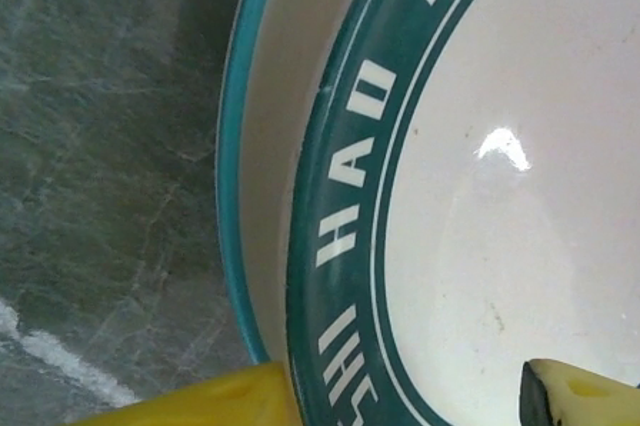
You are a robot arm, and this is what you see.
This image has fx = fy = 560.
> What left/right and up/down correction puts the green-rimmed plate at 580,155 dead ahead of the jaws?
right by 1.6 inches; up by 0.8 inches
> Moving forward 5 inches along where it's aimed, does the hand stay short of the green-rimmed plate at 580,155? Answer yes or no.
no
